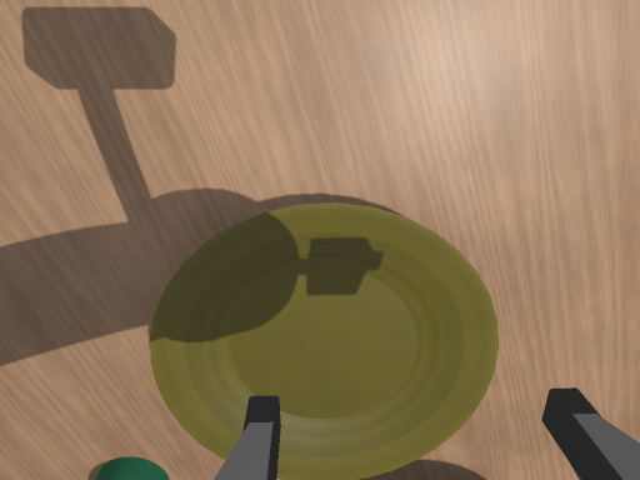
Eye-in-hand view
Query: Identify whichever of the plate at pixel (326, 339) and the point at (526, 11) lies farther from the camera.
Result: The plate at pixel (326, 339)
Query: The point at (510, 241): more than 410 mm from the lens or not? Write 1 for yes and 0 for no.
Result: 0
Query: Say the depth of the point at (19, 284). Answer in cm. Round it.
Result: Approx. 25 cm
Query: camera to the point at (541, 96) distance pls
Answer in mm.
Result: Approx. 214 mm
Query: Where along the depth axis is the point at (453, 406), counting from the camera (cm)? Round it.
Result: Approx. 28 cm
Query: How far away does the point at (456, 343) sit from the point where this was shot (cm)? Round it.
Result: Approx. 26 cm
